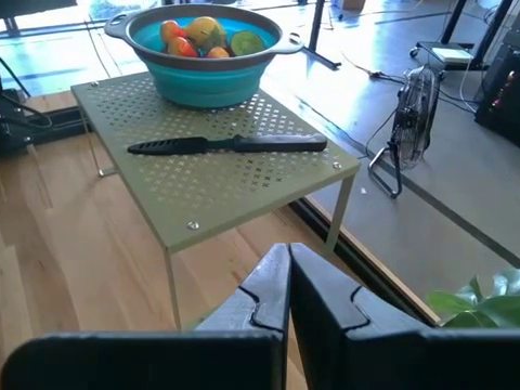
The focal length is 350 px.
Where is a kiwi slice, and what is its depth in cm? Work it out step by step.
Location: (246, 41)
Edges: (230, 46), (262, 39)
Size in the image = √((262 − 230)² + (46 − 39)²) = 33 px
True size ≈ 4.6 cm
Depth = focal length × true size ÷ size in the image = 350 × 4.6 ÷ 33 = 48.8 cm
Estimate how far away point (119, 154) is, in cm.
36.9
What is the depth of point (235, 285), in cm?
43.5
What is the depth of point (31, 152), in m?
0.598
